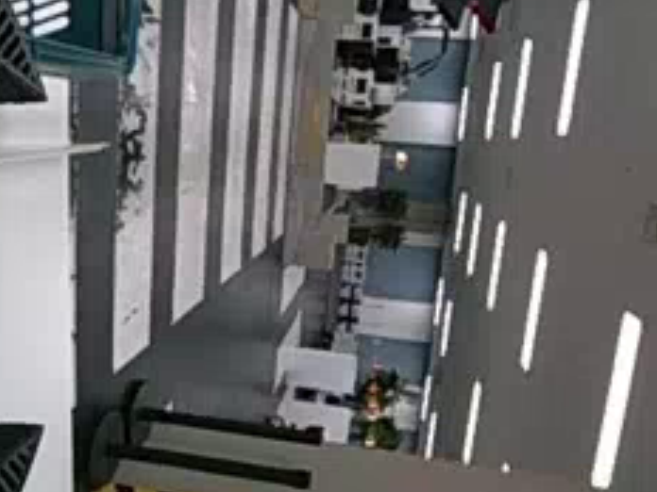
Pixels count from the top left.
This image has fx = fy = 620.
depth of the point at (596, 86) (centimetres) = 543.9
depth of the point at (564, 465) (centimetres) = 496.8
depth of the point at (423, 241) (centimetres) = 1518.5
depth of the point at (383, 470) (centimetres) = 294.3
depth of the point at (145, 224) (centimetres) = 274.9
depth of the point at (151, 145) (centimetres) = 273.2
